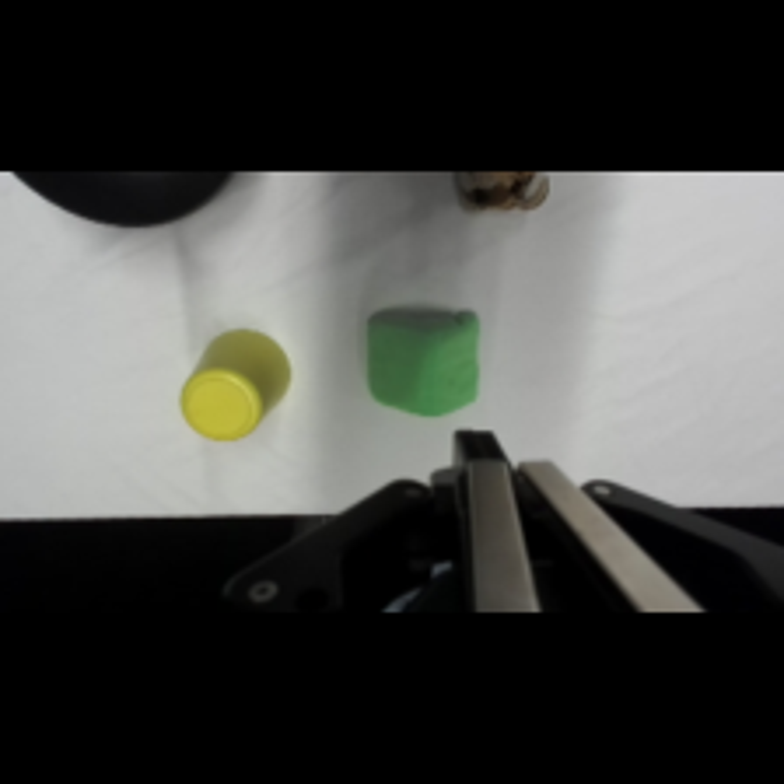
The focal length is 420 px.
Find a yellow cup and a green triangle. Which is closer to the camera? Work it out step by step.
Yellow cup: at (232, 386), depth ≈ 30.8 cm
Green triangle: at (421, 358), depth ≈ 35.1 cm
Comparison: 30.8 < 35.1
Answer: yellow cup
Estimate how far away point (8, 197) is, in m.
0.322
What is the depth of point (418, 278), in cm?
36.6
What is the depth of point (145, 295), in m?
0.355
